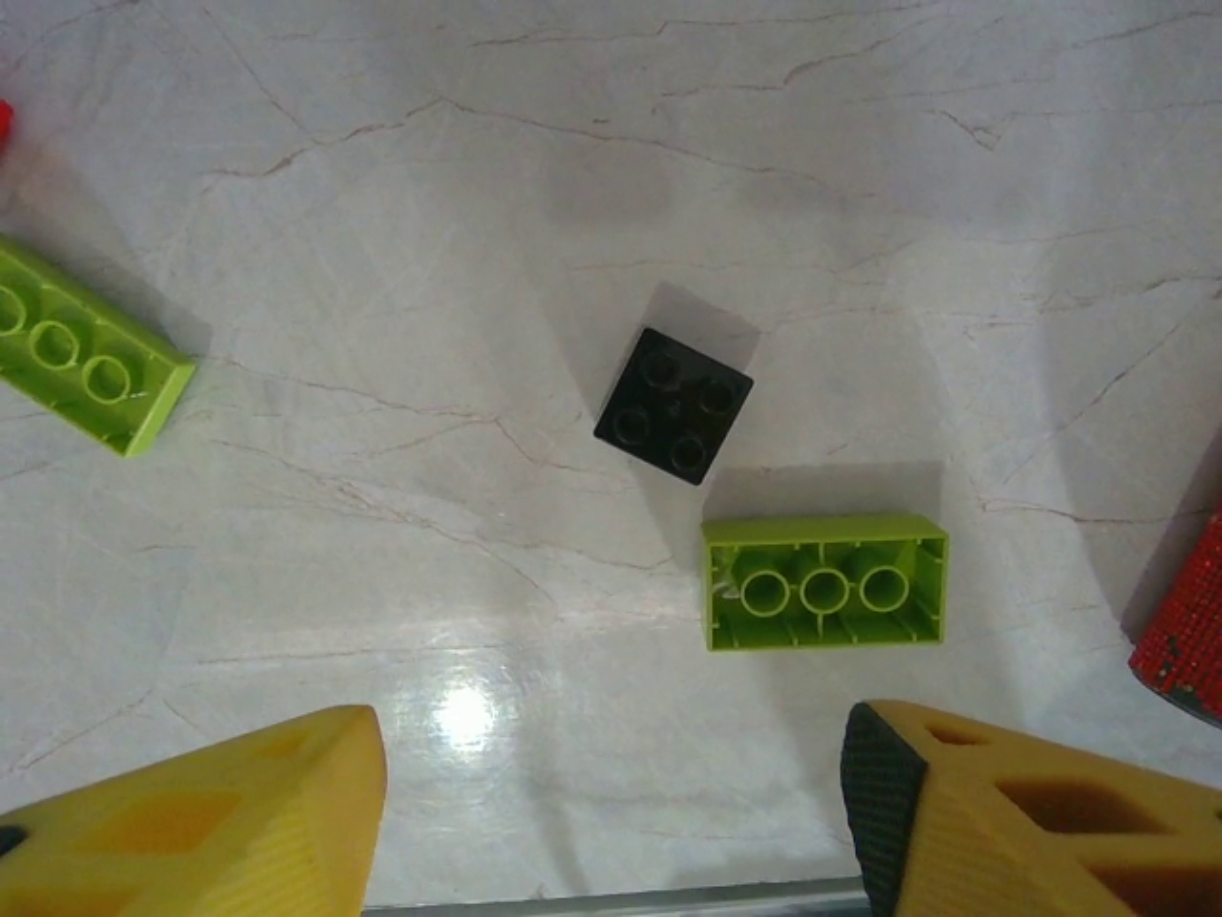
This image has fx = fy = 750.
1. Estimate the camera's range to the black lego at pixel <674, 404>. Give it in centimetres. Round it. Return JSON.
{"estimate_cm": 19}
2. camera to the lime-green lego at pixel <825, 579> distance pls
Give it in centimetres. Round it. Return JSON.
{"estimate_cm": 21}
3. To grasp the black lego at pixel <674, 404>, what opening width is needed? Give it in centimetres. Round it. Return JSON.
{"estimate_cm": 3}
